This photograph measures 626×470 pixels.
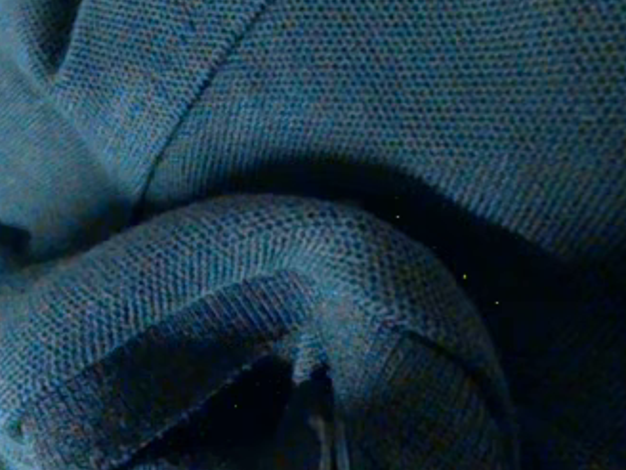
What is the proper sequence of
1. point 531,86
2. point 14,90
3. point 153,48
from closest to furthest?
point 531,86, point 153,48, point 14,90

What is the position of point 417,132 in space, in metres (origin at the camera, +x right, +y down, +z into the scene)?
(0.013, -0.013, 0.075)

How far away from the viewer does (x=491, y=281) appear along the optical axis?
81 millimetres

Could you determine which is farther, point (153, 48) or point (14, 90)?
point (14, 90)

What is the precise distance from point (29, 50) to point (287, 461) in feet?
0.259

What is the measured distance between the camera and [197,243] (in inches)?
3.13

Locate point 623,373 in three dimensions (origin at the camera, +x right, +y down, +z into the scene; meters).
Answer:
(0.039, 0.017, 0.078)

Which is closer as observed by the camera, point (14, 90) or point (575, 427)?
point (575, 427)

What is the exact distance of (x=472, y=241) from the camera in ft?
0.257

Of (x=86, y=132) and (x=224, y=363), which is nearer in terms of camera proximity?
(x=224, y=363)

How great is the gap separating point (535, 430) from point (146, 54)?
0.245ft

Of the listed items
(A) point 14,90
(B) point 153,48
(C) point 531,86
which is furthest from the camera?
(A) point 14,90

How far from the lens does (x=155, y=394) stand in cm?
8.1

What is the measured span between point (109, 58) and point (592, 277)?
74mm

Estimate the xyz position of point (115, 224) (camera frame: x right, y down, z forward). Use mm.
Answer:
(-35, -2, 111)

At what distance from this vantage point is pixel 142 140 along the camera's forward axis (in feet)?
0.311

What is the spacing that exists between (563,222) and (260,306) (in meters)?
0.038

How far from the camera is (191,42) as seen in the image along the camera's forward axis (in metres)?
0.085

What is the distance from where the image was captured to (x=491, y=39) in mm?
68

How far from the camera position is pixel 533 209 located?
0.238ft

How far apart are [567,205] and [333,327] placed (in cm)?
3.1

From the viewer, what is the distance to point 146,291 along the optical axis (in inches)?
3.15

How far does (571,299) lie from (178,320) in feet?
0.163
